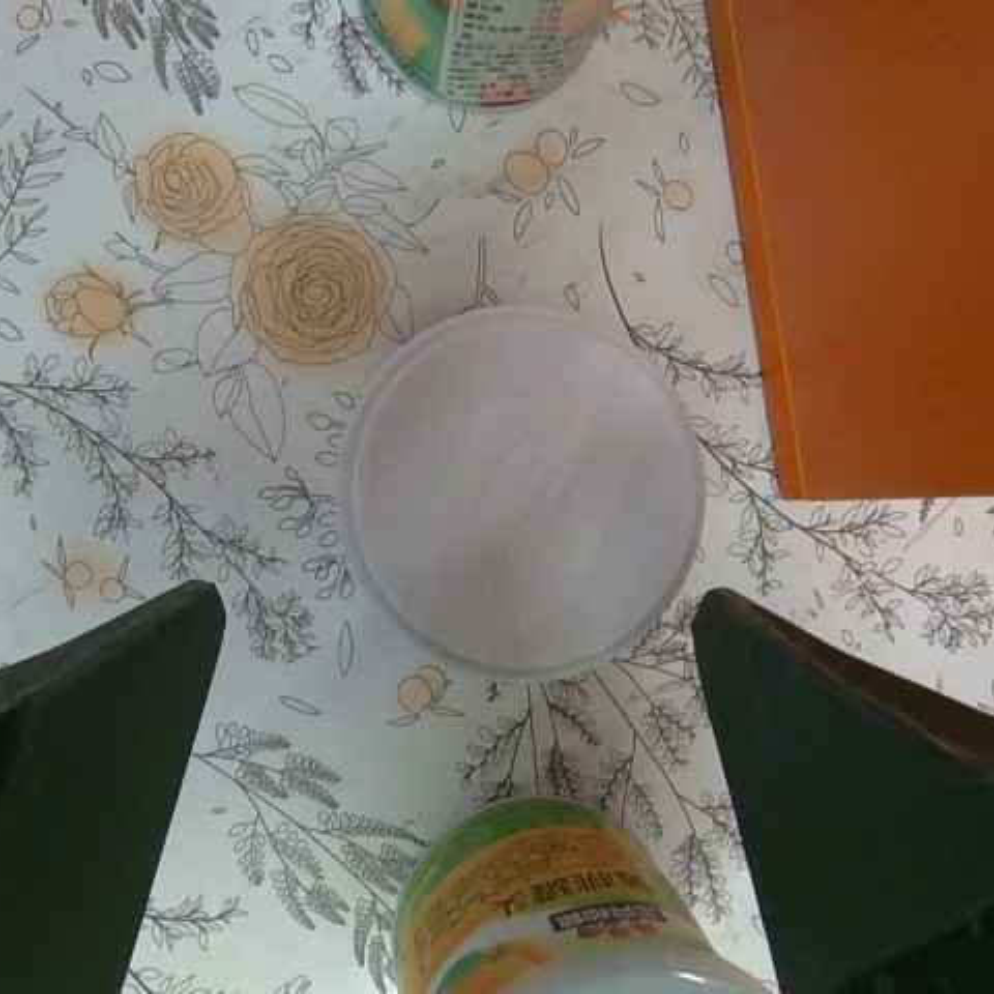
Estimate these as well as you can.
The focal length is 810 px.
Q: Whether the translucent white lid at (520, 475) is to the gripper's right.
A: Yes.
Q: How far is the can at (471, 52) displaced sideways from the gripper fingers?
A: Right 0.2 inches.
